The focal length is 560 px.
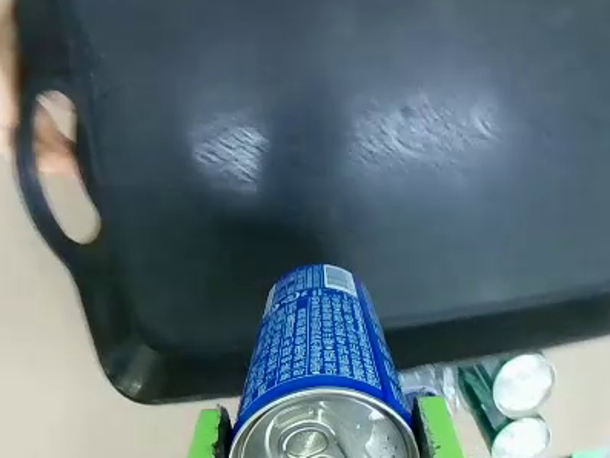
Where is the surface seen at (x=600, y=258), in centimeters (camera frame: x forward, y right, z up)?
(32.6, 19.1, -1.6)

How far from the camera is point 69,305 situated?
19.98 inches

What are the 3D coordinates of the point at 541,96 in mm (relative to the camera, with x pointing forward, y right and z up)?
(299, 137, 79)

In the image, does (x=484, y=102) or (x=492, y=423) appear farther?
(x=492, y=423)

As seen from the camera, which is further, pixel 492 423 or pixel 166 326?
pixel 492 423

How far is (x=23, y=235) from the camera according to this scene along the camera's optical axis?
0.49 metres

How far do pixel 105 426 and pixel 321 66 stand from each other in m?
0.45

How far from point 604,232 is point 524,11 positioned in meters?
0.15

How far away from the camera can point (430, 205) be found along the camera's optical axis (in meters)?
0.32

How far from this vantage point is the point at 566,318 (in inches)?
12.61

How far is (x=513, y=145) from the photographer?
307 mm

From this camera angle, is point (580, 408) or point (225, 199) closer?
point (225, 199)

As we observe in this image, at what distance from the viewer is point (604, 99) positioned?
11.80 inches

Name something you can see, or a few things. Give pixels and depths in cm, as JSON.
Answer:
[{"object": "can", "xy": [320, 381], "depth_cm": 12.9}, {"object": "tray", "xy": [406, 105], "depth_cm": 30.1}]

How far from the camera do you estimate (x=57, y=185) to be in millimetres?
478

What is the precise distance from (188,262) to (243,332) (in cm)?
5.6

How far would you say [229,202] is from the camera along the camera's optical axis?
1.030 feet

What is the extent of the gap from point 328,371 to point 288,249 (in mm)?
188
